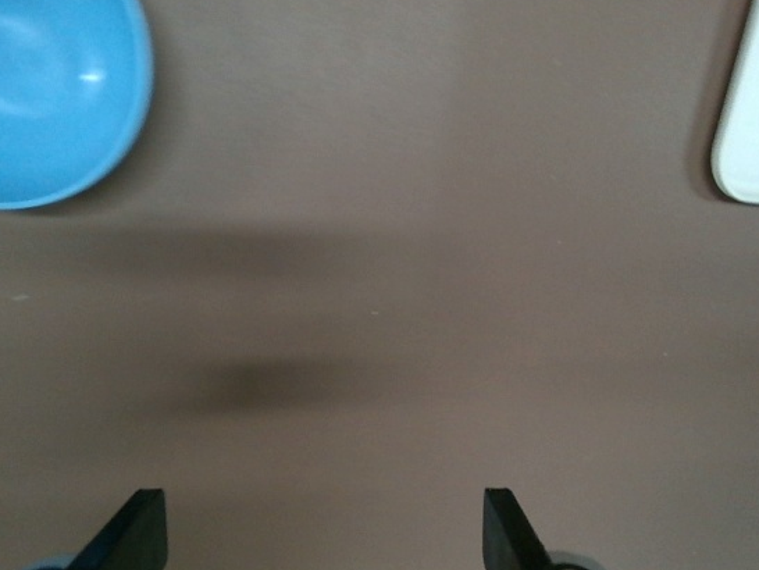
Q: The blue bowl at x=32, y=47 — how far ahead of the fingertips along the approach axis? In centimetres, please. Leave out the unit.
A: 11.2
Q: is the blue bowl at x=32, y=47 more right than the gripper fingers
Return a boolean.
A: False
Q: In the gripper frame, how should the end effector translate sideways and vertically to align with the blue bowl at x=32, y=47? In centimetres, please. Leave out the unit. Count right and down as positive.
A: (-15.0, -17.5)
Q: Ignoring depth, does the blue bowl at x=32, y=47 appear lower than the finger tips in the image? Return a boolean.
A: False
